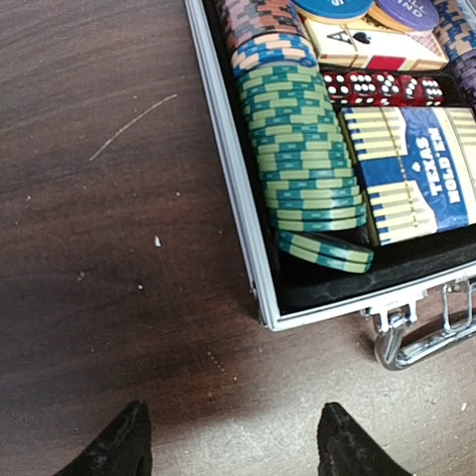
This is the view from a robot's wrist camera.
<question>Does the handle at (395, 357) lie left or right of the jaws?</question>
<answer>right</answer>
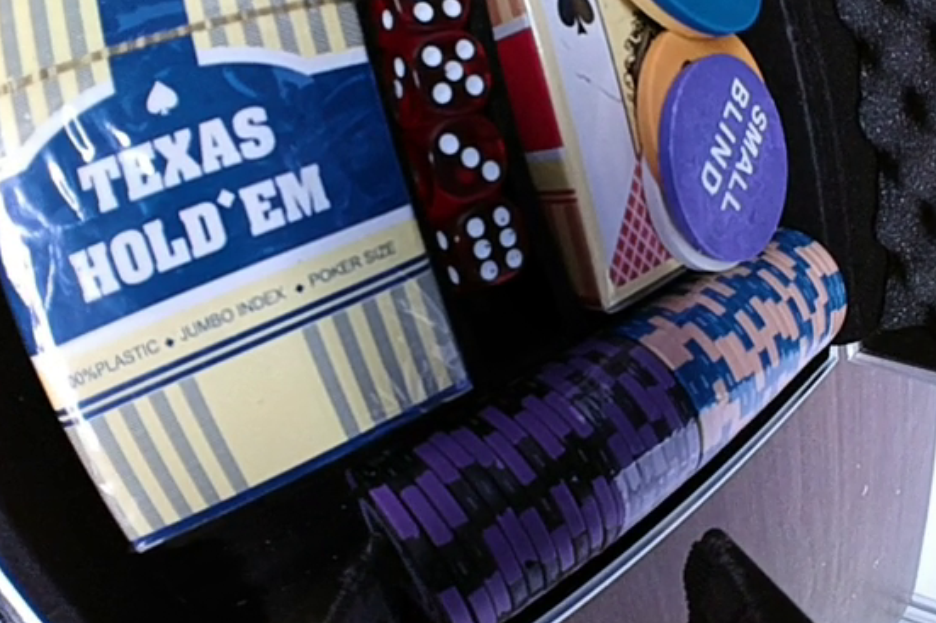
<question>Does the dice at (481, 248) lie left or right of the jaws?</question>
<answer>left</answer>
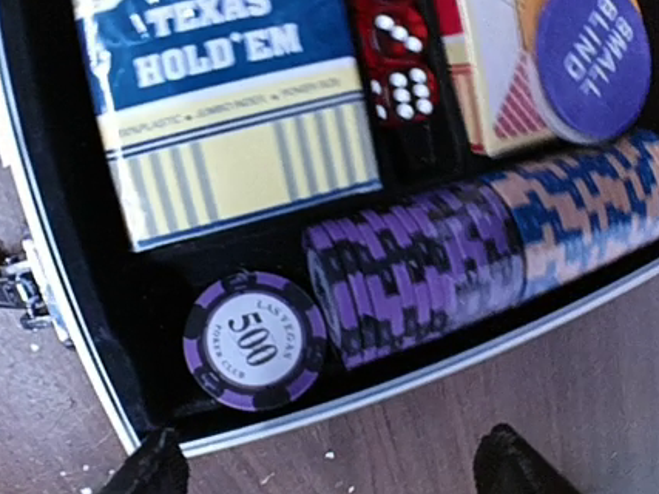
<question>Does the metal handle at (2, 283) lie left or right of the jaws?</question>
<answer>left</answer>
